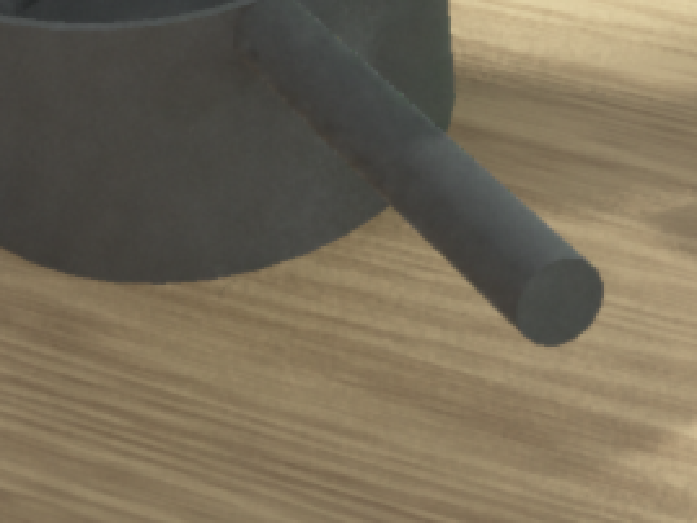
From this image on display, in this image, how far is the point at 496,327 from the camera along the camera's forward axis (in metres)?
0.724

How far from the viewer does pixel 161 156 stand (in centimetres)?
71.8

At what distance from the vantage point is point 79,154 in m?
0.721

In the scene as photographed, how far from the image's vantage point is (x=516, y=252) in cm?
56.3

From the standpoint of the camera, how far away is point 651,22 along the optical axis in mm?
820

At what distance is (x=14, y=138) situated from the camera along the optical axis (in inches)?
28.63

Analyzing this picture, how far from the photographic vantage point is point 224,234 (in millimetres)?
740
